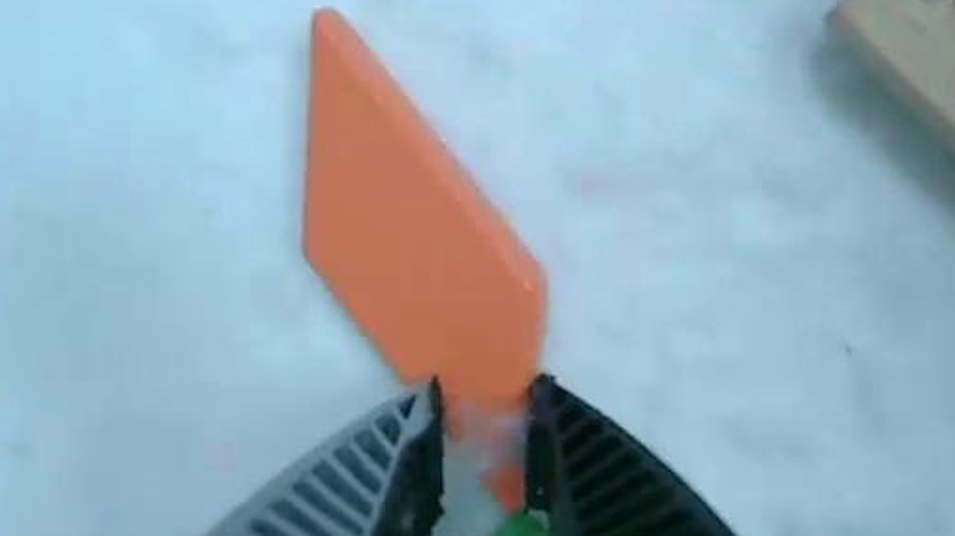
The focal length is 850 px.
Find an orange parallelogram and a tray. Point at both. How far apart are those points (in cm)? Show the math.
Orange parallelogram: at (412, 228), depth ≈ 11.7 cm
Tray: at (942, 55), depth ≈ 10.2 cm
Offset in the image plane ≈ 6.8 cm
Depth offset = 11.7 − 10.2 = 1.5 cm
Straight-line distance = √(offset in the image plane² + depth offset²) = √(6.8² + 1.5²) = 7.0 cm
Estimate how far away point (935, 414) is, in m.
0.113
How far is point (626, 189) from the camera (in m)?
0.117
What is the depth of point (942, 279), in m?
0.110
